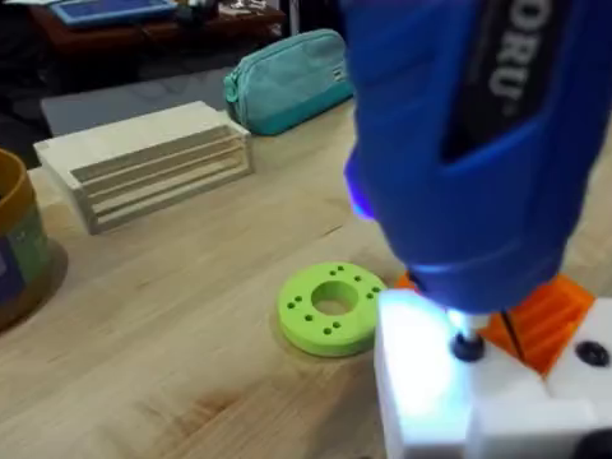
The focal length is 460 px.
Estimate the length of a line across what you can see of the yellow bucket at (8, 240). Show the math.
Physical size ~ 13.3 cm
Edges: (8, 153), (8, 324)
Apparent size = 324 - 153 = 171 px
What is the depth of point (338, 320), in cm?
34.8
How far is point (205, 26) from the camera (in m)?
1.38
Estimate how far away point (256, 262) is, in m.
0.42
